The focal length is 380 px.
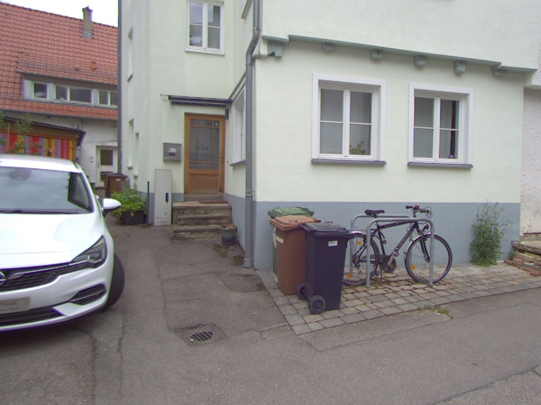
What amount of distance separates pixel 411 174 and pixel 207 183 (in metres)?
4.84

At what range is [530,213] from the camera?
6.78 metres

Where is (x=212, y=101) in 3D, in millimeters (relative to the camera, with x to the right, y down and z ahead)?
(-1316, -2231, 8869)

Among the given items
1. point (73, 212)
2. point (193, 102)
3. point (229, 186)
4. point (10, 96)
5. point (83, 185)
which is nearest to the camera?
point (73, 212)

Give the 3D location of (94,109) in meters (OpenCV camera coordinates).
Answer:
(-8.22, -4.20, 18.61)

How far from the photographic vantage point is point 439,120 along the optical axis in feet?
22.1

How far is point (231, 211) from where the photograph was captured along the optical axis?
776 cm

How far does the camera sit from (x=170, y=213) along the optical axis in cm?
798

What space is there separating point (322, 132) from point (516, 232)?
3916 millimetres

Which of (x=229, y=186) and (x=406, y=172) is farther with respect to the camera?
(x=229, y=186)

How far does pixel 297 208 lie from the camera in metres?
5.40

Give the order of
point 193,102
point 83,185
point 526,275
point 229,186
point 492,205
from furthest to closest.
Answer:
point 193,102 > point 229,186 > point 492,205 > point 526,275 > point 83,185

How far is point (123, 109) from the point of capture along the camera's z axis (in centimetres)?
1136

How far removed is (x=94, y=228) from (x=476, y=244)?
5.86 m

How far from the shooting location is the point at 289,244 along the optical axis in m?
4.60

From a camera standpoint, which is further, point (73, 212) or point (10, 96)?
point (10, 96)

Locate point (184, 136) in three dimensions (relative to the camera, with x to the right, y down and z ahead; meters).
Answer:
(-1.95, -1.46, 8.96)

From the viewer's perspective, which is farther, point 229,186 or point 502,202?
point 229,186

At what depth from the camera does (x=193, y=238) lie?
7.22m

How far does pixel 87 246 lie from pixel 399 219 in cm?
382

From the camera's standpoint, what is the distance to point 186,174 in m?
9.05

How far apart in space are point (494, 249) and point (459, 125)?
7.19 feet

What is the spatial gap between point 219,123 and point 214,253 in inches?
151
